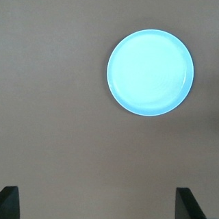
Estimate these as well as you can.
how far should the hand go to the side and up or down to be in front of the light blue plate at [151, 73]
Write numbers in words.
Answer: Right nine centimetres; up nine centimetres.
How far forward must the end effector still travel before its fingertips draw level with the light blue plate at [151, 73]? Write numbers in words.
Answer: Forty-three centimetres.
